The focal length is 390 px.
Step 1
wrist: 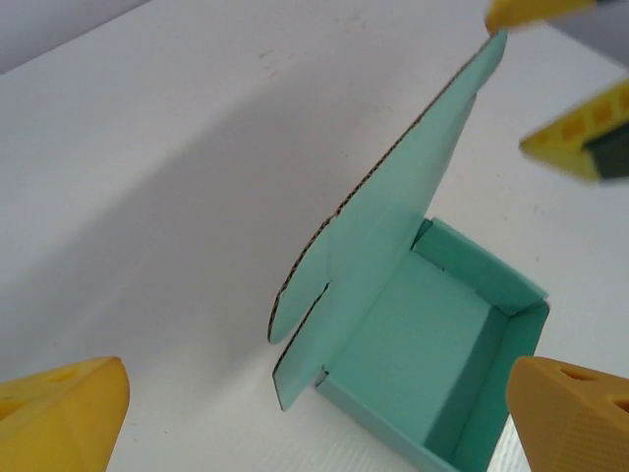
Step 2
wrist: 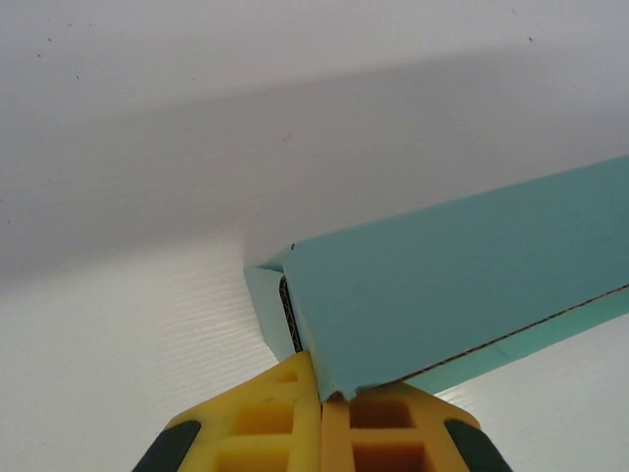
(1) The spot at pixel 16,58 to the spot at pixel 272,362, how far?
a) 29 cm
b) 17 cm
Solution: b)
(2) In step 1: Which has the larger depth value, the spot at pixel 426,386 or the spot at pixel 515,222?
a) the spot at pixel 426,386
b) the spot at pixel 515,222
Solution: b)
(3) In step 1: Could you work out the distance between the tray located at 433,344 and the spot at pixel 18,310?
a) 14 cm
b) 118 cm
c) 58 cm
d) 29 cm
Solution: d)
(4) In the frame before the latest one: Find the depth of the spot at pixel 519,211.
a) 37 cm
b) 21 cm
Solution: a)
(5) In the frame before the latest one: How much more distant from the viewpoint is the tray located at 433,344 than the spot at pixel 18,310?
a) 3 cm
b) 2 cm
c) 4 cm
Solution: c)
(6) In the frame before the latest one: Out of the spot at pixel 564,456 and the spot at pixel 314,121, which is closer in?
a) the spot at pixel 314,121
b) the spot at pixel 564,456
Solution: b)
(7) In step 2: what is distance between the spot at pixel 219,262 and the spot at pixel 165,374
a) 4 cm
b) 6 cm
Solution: b)
